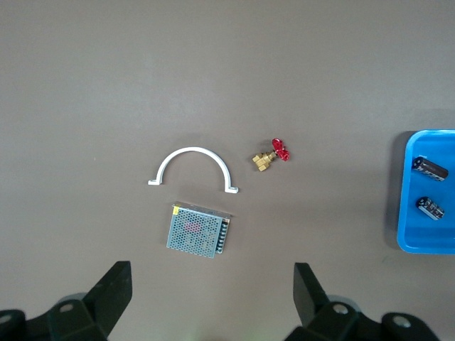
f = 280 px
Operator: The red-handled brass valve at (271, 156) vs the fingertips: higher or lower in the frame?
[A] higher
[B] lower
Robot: A
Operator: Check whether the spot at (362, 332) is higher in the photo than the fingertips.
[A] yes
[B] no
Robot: B
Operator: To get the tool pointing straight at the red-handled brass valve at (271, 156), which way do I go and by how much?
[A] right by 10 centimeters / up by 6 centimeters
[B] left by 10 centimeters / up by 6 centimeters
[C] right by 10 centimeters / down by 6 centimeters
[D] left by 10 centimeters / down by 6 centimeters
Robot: A
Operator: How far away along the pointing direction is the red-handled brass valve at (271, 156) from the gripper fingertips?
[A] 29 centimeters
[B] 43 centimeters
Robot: B
